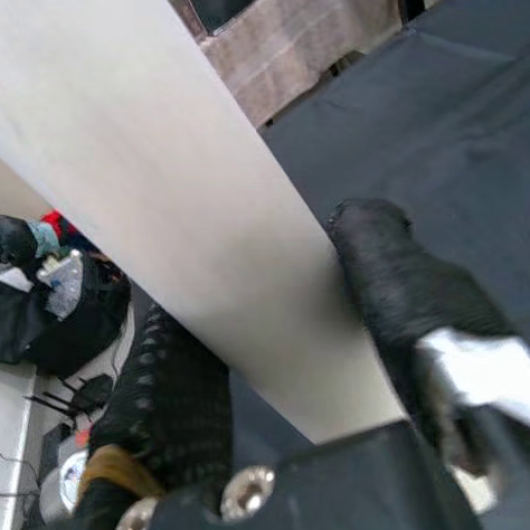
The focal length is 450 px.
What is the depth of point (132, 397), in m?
0.07
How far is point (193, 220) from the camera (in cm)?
6.3
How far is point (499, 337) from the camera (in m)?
0.06
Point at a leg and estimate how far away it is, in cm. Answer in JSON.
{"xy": [104, 157], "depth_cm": 5.9}
